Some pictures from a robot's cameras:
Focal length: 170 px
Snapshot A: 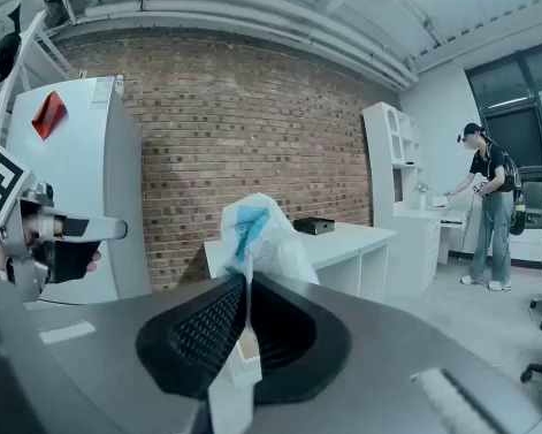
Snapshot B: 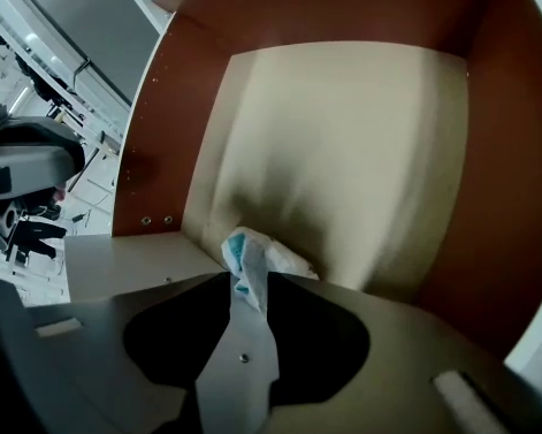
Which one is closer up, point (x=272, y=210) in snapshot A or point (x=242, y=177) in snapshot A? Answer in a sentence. The nearer one is point (x=272, y=210) in snapshot A.
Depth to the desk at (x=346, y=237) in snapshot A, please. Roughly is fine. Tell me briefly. 44 in.
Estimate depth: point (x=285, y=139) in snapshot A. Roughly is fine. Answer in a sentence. The camera is 53 in from point (x=285, y=139) in snapshot A.
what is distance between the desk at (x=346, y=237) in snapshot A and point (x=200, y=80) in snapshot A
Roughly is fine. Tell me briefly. ~61 in
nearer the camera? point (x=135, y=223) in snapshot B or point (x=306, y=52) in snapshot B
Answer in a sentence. Point (x=306, y=52) in snapshot B is the nearer one.
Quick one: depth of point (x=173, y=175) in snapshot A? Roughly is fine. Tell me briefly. Roughly 40 in from the viewpoint.
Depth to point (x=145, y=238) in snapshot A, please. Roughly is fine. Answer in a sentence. Point (x=145, y=238) in snapshot A sits about 39 in away.
